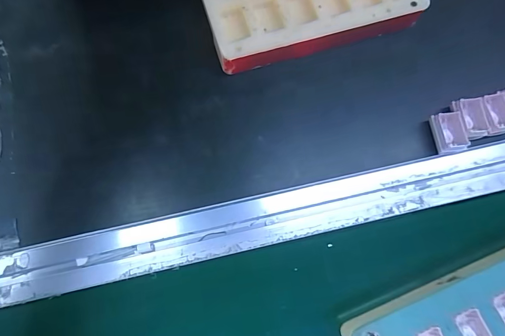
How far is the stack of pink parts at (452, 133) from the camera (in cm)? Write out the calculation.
Opposite edges: (443, 112), (455, 153)
Physical size: about 3.6 cm
Size in pixels = sqrt((455 - 443)^2 + (153 - 112)^2) = 43 px
Focal length: about 320 px
Depth = focal length * physical size / size in pixels = 320 * 3.6 / 43 = 26.8 cm
